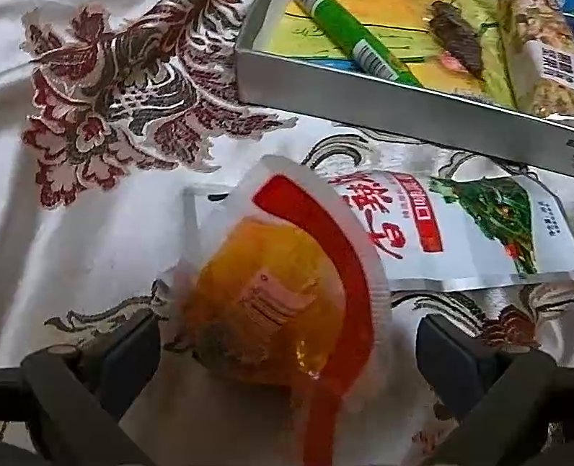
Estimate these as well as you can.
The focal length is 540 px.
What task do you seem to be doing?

I seem to be picking up a packet with an orange and red look.

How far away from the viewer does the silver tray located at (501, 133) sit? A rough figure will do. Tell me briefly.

It's roughly 25 centimetres from the lens.

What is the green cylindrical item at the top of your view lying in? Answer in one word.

Tray

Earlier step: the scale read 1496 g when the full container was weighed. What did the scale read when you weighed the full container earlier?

The scale read 1496 g.

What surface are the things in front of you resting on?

They are resting on a pale cloth with a dark reddish floral pattern.

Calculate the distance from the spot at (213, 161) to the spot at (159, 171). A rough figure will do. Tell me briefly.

approx 3 centimetres

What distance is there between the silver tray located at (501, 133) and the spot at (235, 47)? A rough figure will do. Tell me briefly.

14 centimetres or so.

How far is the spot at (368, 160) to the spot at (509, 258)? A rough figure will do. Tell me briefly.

They're about 10 centimetres apart.

